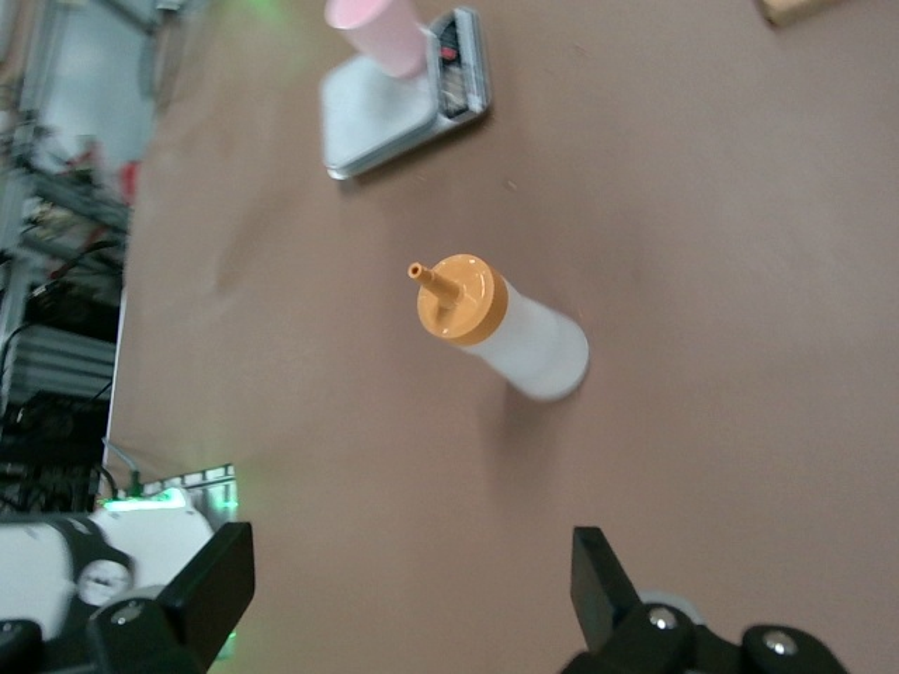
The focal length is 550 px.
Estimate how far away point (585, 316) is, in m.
0.445
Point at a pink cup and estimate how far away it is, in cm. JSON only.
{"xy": [382, 28], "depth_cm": 51.2}
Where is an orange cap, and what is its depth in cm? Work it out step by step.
Location: (464, 295)
Opposite edges: (417, 309), (508, 291)
Span in the image = √((508 − 417)² + (309 − 291)²) = 93 px
Real span ≈ 5.5 cm
Distance = focal length × real span ÷ span in the image = 550 × 5.5 ÷ 93 = 32.5 cm
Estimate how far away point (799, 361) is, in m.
0.359
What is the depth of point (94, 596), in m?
0.477
